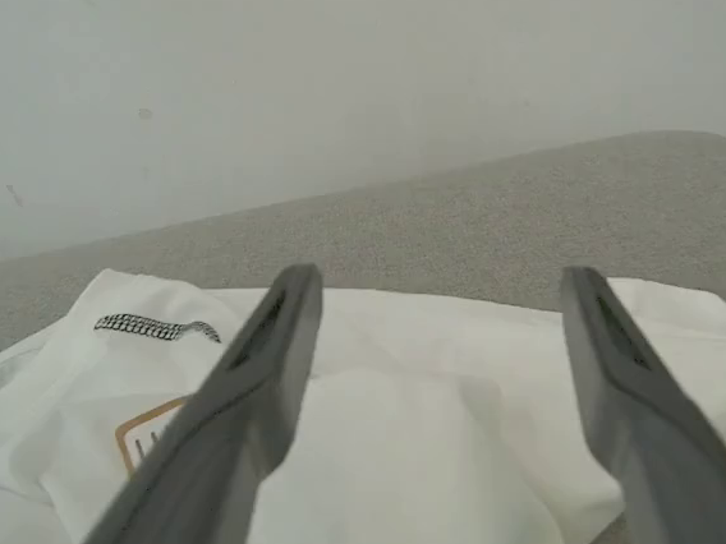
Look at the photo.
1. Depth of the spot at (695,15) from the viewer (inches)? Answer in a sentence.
In camera coordinates, the spot at (695,15) has a depth of 19.6 inches.
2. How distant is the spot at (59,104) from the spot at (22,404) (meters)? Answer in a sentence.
A string stretched from the spot at (22,404) to the spot at (59,104) would measure 0.321 meters.
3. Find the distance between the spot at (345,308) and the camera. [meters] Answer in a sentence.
Seen from the camera, the spot at (345,308) lies at a depth of 0.302 meters.
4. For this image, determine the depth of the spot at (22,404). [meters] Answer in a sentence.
The z-distance from the camera to the spot at (22,404) is 0.272 meters.
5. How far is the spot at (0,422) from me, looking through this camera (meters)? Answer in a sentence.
Looking through the camera, the spot at (0,422) is about 0.264 meters away.
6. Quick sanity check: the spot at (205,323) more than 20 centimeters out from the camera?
yes
